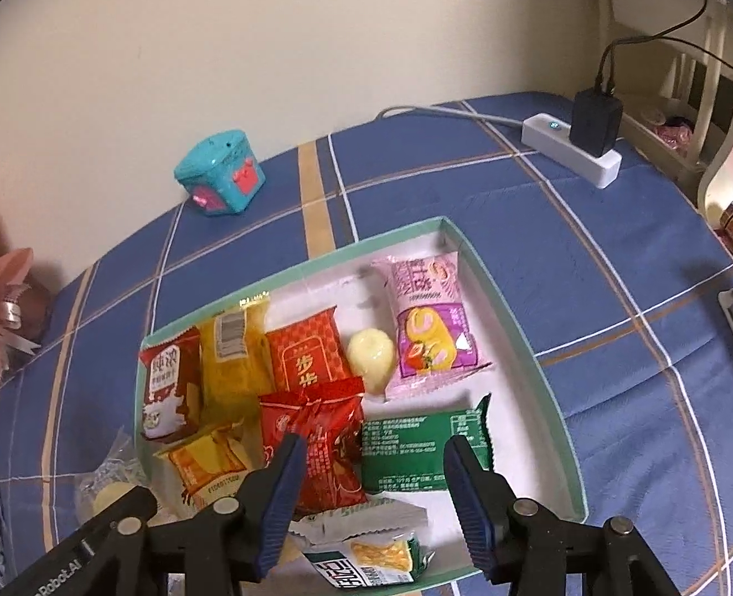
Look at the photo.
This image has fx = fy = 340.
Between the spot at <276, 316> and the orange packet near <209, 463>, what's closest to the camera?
The orange packet near <209, 463> is closer to the camera.
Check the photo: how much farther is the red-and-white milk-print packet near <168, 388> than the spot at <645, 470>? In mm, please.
It's 60 mm deeper.
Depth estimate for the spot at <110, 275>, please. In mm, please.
Roughly 413 mm.
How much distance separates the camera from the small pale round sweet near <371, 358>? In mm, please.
Depth: 193 mm.
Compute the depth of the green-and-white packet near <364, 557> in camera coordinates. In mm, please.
That's 118 mm.
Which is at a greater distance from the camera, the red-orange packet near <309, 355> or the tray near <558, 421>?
The red-orange packet.
